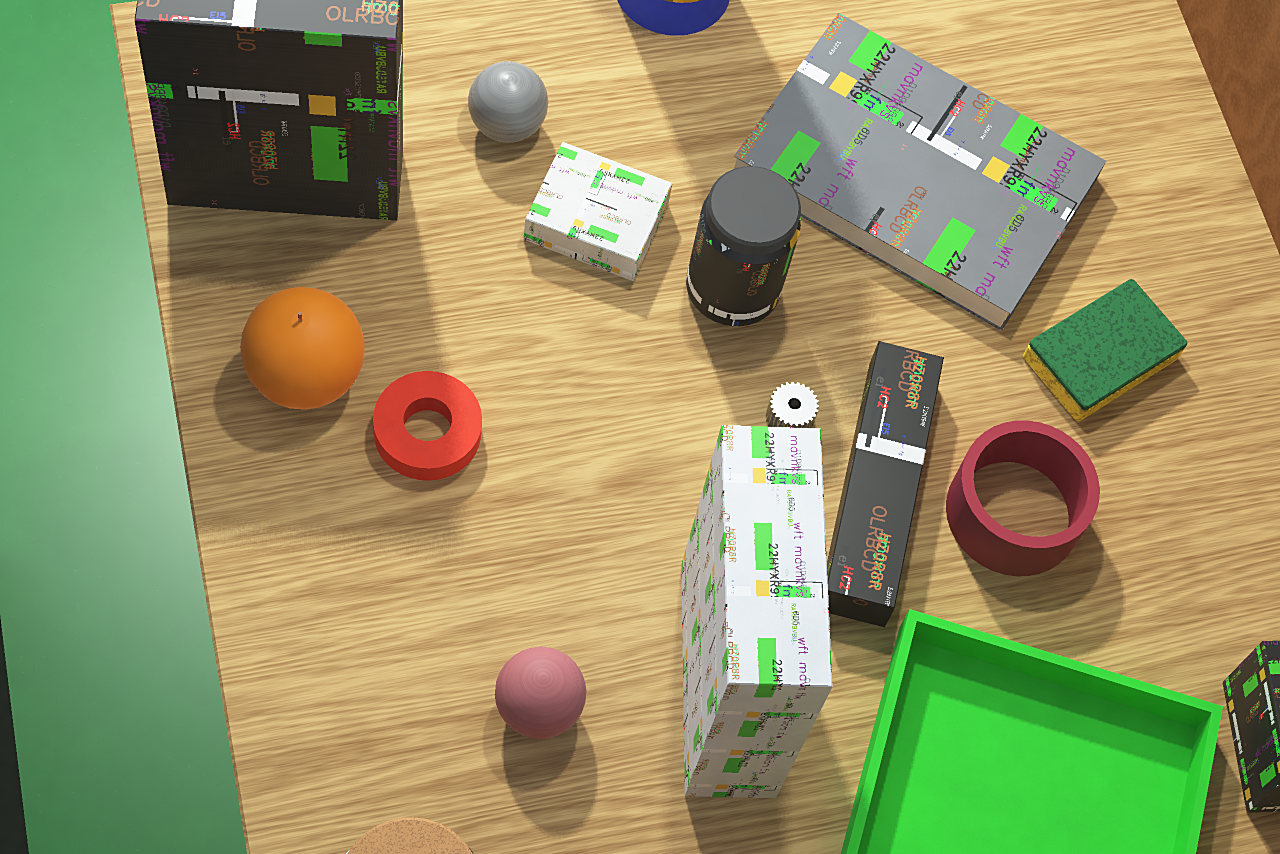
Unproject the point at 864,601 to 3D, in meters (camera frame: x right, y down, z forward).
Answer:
(0.143, 0.111, 1.428)

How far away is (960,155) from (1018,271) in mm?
100

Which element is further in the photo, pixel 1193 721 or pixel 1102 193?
pixel 1102 193

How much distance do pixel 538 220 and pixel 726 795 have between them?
417mm

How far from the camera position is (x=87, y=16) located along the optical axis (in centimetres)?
271.3

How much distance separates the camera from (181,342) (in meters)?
1.501

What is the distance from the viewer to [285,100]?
1.429 metres

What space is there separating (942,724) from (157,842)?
1116mm

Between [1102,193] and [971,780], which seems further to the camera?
[1102,193]

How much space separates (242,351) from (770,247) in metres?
0.349

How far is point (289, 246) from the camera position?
154.1cm

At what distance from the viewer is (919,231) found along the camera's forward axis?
156.5 centimetres

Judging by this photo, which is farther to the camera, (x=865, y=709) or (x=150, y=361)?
(x=150, y=361)

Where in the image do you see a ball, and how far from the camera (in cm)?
(540, 692), 135.8 cm

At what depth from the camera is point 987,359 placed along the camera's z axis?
5.099ft

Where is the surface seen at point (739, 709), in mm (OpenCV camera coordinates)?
(55, 158, 1247)

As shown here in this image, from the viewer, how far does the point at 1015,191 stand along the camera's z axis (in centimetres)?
158.7

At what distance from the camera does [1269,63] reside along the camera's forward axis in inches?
62.31
